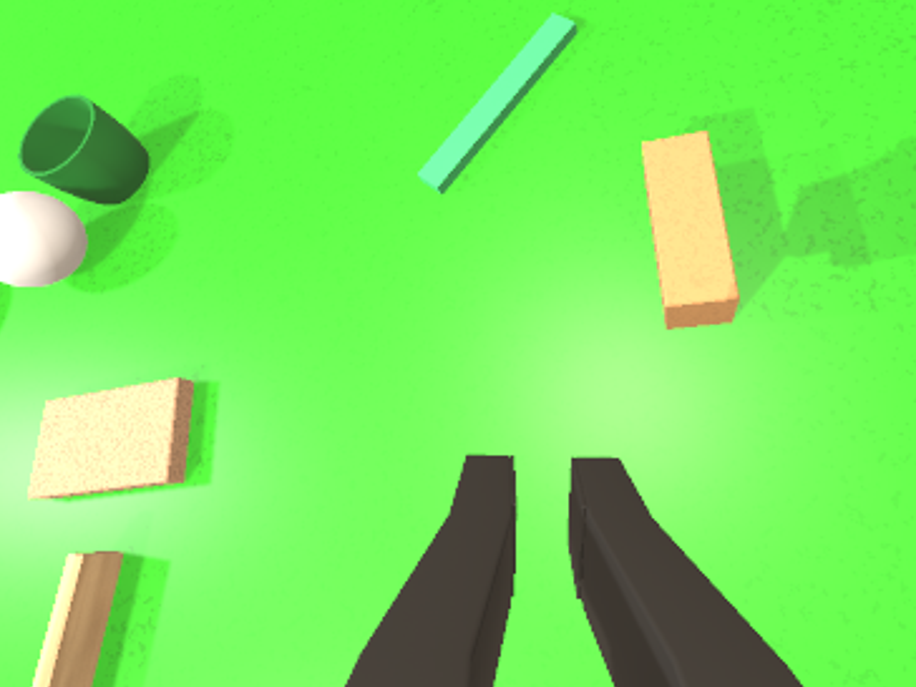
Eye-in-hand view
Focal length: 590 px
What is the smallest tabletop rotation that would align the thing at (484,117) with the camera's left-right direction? 48 degrees
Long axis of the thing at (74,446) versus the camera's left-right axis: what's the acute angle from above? 4 degrees
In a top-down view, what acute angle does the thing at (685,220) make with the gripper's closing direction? 87 degrees
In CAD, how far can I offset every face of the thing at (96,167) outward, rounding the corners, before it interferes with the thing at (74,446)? 123mm
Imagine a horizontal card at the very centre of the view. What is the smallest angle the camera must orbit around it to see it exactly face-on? 25 degrees
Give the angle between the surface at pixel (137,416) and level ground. 0 degrees
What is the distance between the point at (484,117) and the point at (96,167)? 230mm
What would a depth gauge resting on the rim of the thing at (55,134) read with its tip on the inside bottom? 43mm
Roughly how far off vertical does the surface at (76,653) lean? 0 degrees
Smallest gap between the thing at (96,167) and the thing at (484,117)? 191mm
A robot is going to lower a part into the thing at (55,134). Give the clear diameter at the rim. 51mm
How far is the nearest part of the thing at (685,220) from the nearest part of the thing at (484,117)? 82mm
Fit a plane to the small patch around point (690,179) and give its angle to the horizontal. 0 degrees
